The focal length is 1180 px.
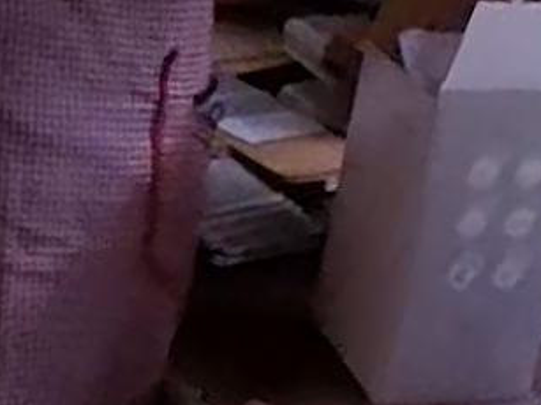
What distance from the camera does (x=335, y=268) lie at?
953mm

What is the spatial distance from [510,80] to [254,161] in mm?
374

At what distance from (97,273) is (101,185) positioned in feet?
0.218

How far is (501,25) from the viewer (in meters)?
0.810

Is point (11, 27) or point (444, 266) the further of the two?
point (444, 266)

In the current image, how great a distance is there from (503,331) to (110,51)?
1.182 ft

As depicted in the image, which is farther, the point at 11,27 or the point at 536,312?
the point at 536,312

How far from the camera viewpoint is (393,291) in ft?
2.887

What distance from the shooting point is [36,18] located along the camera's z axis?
2.534 feet

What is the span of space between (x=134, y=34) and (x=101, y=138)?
0.251ft

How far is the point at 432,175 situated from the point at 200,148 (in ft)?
0.573

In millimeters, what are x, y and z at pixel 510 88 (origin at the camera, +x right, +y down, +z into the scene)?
(162, -78, 825)

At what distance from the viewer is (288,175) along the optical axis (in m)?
1.163

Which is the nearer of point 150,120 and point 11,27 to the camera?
point 11,27

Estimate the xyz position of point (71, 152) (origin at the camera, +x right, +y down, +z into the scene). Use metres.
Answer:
(-0.138, -0.035, 0.811)

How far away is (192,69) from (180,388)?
0.766 ft

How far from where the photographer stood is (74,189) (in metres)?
0.819

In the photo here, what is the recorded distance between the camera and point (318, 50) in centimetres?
136.6

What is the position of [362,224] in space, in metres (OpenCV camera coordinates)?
(0.069, 0.016, 0.920)

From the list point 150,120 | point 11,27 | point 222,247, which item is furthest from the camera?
point 222,247

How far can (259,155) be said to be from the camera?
115.3cm

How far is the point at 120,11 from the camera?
0.806 meters

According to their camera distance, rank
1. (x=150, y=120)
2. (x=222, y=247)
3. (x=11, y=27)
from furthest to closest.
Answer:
(x=222, y=247) > (x=150, y=120) > (x=11, y=27)
